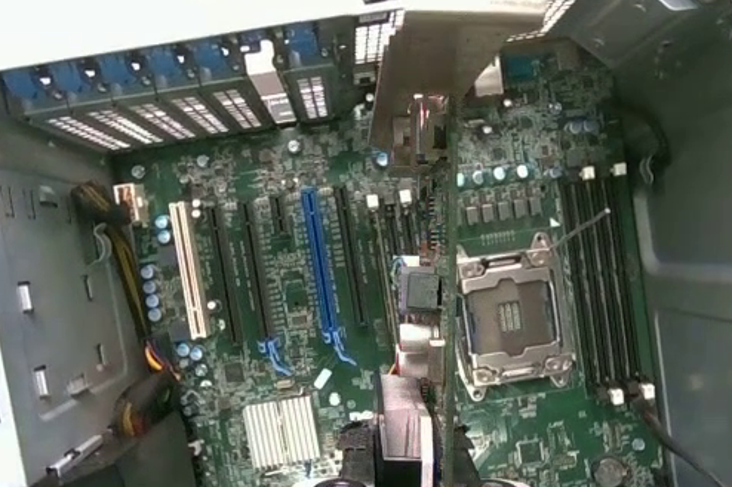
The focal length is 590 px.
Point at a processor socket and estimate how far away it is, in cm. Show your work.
Location: (517, 339)
Edge pixels: (502, 254), (521, 379)
Apparent span = √((521 − 502)² + (379 − 254)²) = 126 px
Real span ≈ 8.2 cm
Distance from the camera = focal length × real span ÷ apparent span = 590 × 8.2 ÷ 126 = 38.4 cm
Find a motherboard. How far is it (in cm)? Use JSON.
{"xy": [304, 265], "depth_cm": 37.5}
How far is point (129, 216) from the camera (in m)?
0.327
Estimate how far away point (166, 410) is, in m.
0.343
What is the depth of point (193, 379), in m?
0.376
